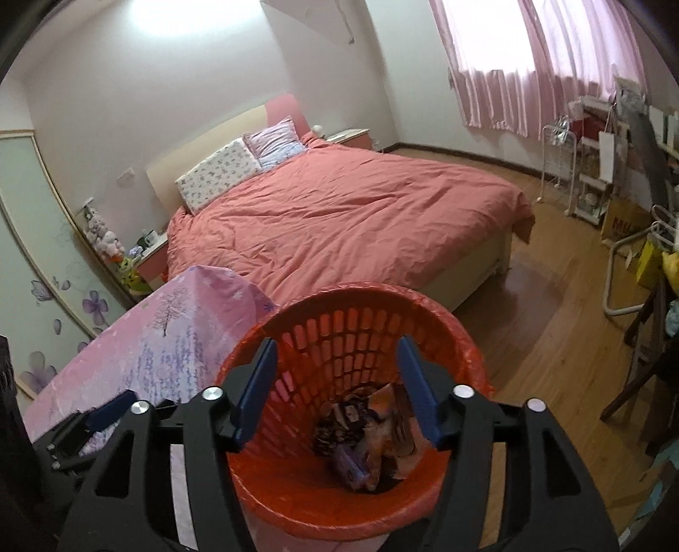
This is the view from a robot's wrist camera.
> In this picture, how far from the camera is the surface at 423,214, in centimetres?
Looking through the camera, the surface at 423,214 is about 81.6 cm away.
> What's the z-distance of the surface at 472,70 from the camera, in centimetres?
The surface at 472,70 has a depth from the camera of 141.9 cm.
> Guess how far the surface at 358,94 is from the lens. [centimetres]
The surface at 358,94 lies at roughly 232.3 cm from the camera.
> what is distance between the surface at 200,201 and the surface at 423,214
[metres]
The Euclidean distance from the surface at 200,201 to the surface at 423,214 measures 1.707 m.
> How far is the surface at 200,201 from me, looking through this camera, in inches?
From the viewpoint of this photo, the surface at 200,201 is 69.8 in away.
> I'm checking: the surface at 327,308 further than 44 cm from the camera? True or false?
False
